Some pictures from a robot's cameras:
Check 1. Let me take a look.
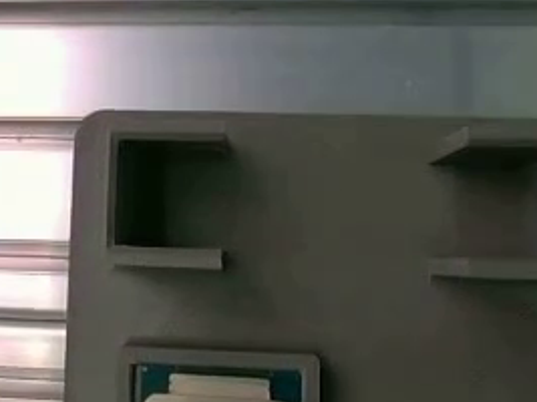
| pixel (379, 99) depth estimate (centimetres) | 25.1 |
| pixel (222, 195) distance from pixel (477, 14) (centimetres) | 9.8 |
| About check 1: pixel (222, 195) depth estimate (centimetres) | 24.3 |
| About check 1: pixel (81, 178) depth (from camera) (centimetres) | 24.3 |
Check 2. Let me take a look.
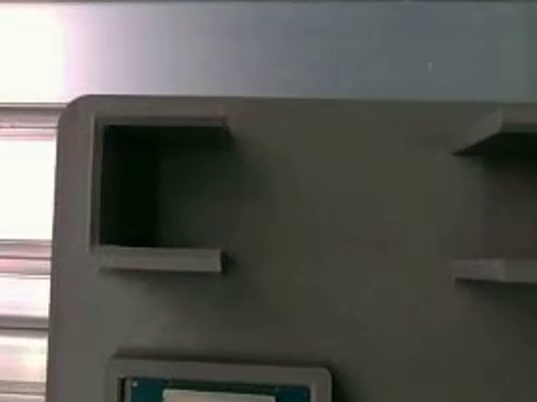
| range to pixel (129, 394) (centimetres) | 20.3 |
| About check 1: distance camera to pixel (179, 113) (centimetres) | 24.4 |
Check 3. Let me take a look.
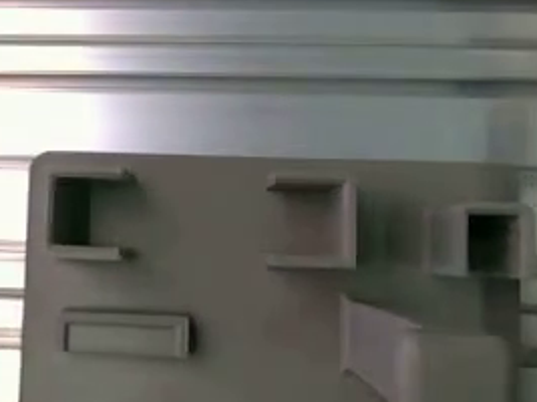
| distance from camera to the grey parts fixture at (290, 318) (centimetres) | 35.6 |
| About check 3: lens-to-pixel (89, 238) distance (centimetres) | 35.1 |
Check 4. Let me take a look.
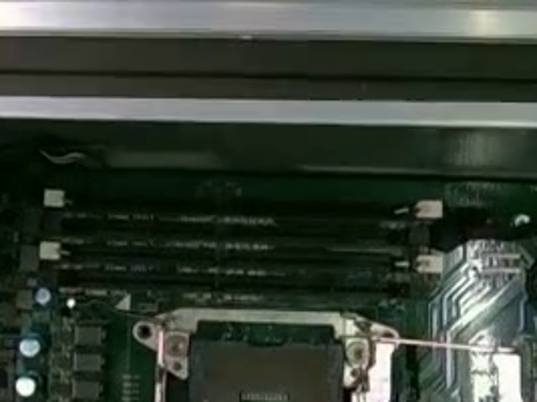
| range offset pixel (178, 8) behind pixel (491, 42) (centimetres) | 16.6 |
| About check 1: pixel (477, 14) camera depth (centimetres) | 25.7 |
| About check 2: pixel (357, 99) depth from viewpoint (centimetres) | 22.1 |
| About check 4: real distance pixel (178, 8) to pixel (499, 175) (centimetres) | 14.9 |
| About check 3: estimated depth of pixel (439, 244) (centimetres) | 34.5 |
